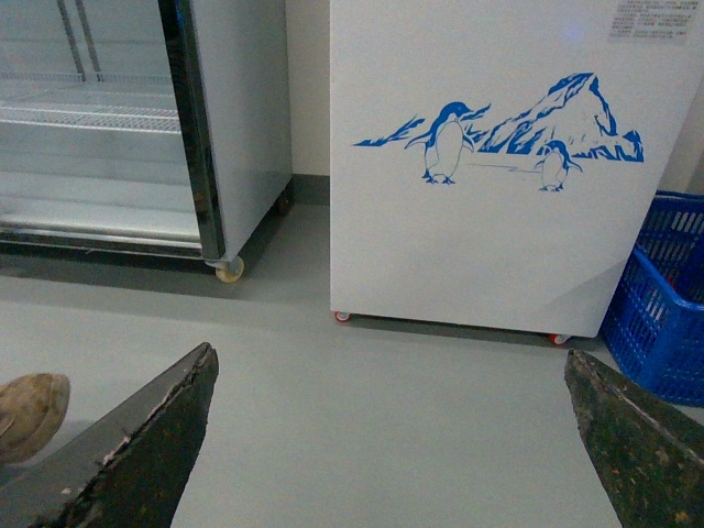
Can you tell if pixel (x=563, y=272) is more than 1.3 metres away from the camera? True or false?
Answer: False.
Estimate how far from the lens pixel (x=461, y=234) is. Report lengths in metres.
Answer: Roughly 0.736 metres.
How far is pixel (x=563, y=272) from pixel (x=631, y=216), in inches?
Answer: Roughly 5.3 inches.
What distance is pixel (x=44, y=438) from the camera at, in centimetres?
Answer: Roughly 60.8 centimetres.
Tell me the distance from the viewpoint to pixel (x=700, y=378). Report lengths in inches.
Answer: Roughly 28.3 inches.
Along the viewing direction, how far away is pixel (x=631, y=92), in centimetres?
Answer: Roughly 58.8 centimetres.
